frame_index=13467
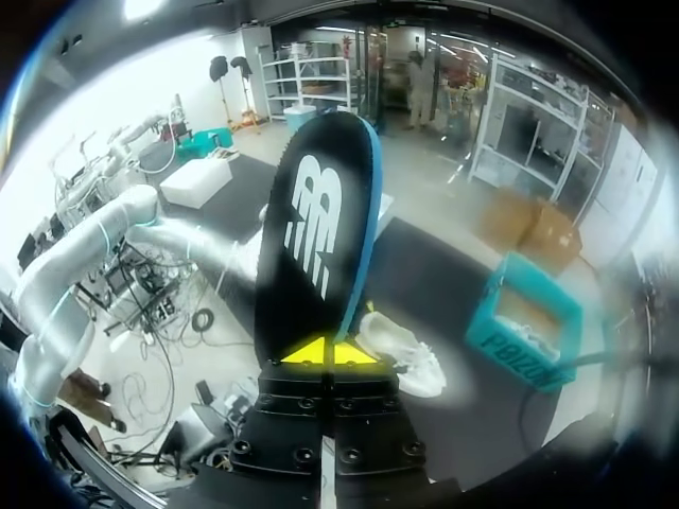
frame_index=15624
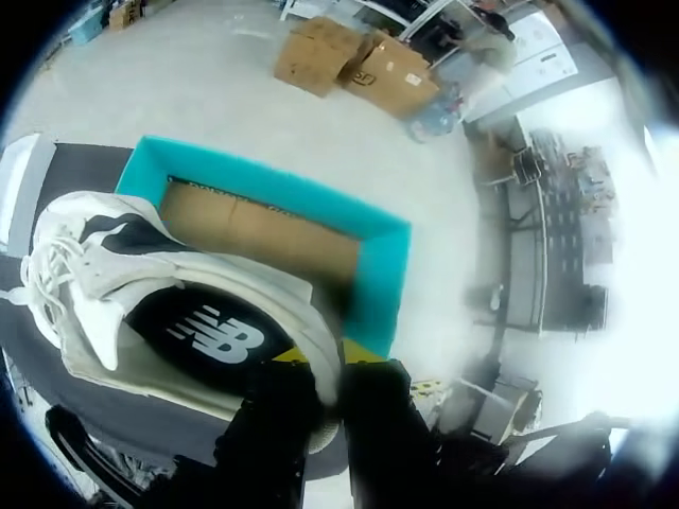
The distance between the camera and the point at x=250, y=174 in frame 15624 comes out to 0.9 feet.
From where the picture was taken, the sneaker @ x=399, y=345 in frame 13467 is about 1.6 feet away.
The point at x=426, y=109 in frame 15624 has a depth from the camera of 4.4 feet.
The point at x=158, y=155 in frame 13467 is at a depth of 5.7 feet.
